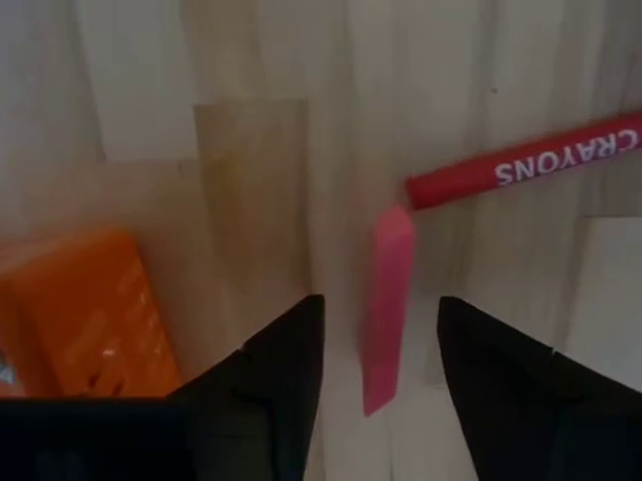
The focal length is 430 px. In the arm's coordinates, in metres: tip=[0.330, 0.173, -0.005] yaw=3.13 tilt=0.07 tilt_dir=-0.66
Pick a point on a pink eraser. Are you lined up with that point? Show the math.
Pink eraser: at (387, 307)
Spot straight below the gripper: (389, 309)
Error right in the image ≈ -0.001 m
Error up in the image ≈ 0.000 m
Image right, in the arm's axes = (cos(yaw), sin(yaw)) = (cos(3.13), sin(3.13)) = (-1.000, 0.012)
Image up, in the arm's axes = (-sin(yaw), cos(yaw)) = (-0.012, -1.000)
Move = error right × image right + error up × image up = -0.001 × (-1.000, 0.012) + 0.000 × (-0.012, -1.000) = (0.001, 0.000) m
New position = tip + move = (0.330, 0.173) + (0.001, 0.000) = (0.331, 0.173) m
Length of the move = √(0.001² + 0.000²) = 0.001 m
Lined up (within 0.02 m)? 0.001 < 0.02, so yes
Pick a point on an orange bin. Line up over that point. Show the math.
Orange bin: at (47, 314)
Spot straight below the gripper: (389, 309)
Error right in the image ≈ -0.057 m
Error up in the image ≈ 0.019 m
Image right, in the arm's axes = (cos(yaw), sin(yaw)) = (cos(3.13), sin(3.13)) = (-1.000, 0.012)
Image up, in the arm's axes = (-sin(yaw), cos(yaw)) = (-0.012, -1.000)
Move = error right × image right + error up × image up = -0.057 × (-1.000, 0.012) + 0.019 × (-0.012, -1.000) = (0.057, -0.020) m
New position = tip + move = (0.330, 0.173) + (0.057, -0.020) = (0.387, 0.153) m
Length of the move = √(0.057² + (-0.020)²) = 0.060 m
Already lined up (within 0.02 m)? 0.060 ≥ 0.02, so no
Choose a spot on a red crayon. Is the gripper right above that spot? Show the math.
Red crayon: at (589, 142)
Spot straight below the gripper: (389, 309)
Error right in the image ≈ 0.044 m
Error up in the image ≈ 0.044 m
Image right, in the arm's axes = (cos(yaw), sin(yaw)) = (cos(3.13), sin(3.13)) = (-1.000, 0.012)
Image up, in the arm's axes = (-sin(yaw), cos(yaw)) = (-0.012, -1.000)
Move = error right × image right + error up × image up = 0.044 × (-1.000, 0.012) + 0.044 × (-0.012, -1.000) = (-0.045, -0.043) m
New position = tip + move = (0.330, 0.173) + (-0.045, -0.043) = (0.285, 0.130) m
Length of the move = √((-0.045)² + (-0.043)²) = 0.062 m
Lined up (within 0.02 m)? 0.062 ≥ 0.02, so no
